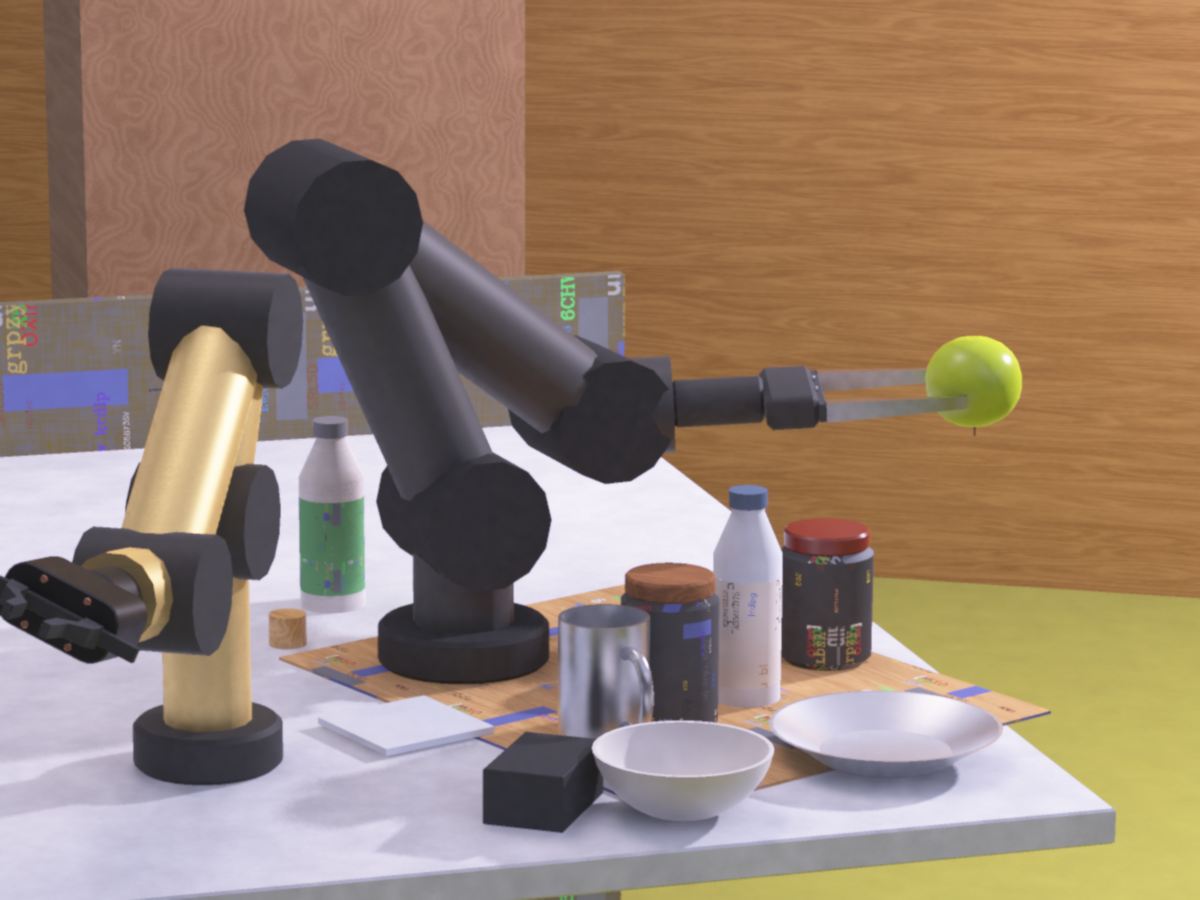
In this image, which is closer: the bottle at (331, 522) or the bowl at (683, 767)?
Between the bottle at (331, 522) and the bowl at (683, 767), the one that comes first in depth is the bowl.
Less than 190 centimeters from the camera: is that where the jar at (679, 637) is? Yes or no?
no
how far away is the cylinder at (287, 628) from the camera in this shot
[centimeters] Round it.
The camera's distance to the cylinder at (287, 628) comes out to 314 centimeters.
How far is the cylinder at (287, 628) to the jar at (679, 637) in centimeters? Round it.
The cylinder at (287, 628) and the jar at (679, 637) are 41 centimeters apart.
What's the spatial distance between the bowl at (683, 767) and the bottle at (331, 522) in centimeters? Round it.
In the real scene, the bowl at (683, 767) and the bottle at (331, 522) are separated by 56 centimeters, point to point.
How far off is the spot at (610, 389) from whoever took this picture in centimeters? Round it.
The z-distance from the camera to the spot at (610, 389) is 318 centimeters.
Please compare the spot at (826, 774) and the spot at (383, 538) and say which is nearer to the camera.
Of the spot at (826, 774) and the spot at (383, 538), the one in front from the camera's view is the spot at (826, 774).
